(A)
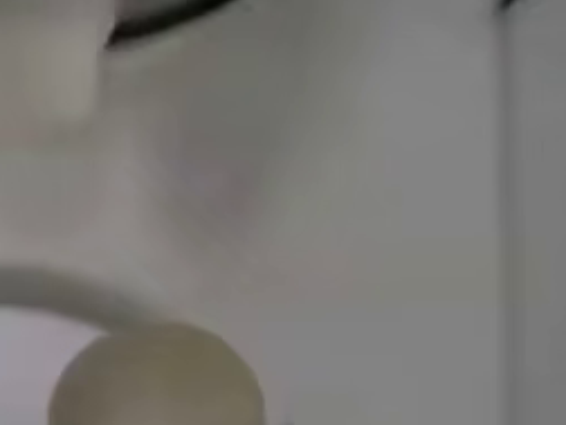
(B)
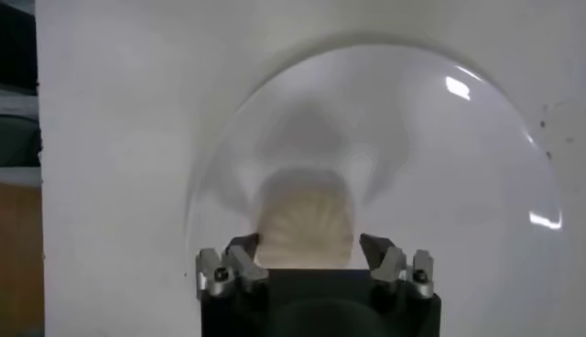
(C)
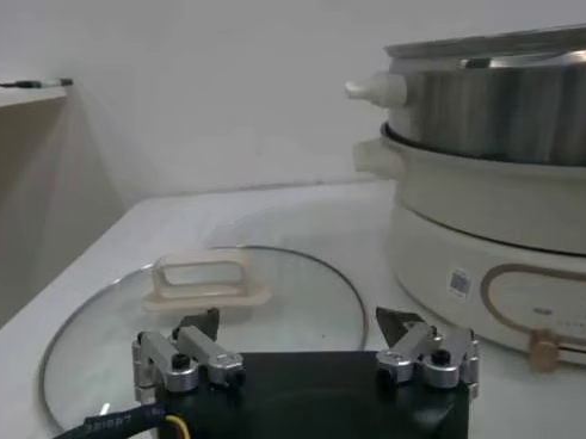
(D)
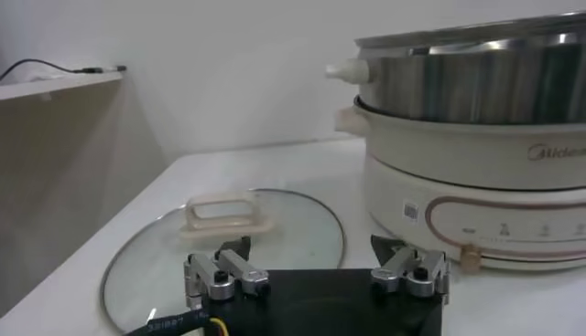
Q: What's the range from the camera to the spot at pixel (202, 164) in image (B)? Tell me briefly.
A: It's 25.5 centimetres away.
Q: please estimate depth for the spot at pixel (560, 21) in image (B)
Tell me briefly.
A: 27.9 centimetres, roughly.
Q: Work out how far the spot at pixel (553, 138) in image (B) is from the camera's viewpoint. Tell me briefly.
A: Its depth is about 28.2 centimetres.
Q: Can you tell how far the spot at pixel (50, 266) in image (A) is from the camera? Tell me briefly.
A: Roughly 42.5 centimetres.
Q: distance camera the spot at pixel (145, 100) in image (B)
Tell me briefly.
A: 25.0 centimetres.
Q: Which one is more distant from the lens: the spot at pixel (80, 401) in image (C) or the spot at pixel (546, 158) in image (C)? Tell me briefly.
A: Farther: the spot at pixel (80, 401) in image (C)
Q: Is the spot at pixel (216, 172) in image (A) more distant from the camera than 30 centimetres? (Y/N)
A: Y
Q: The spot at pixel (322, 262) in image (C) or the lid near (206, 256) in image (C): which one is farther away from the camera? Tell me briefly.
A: The farther one is the spot at pixel (322, 262) in image (C).
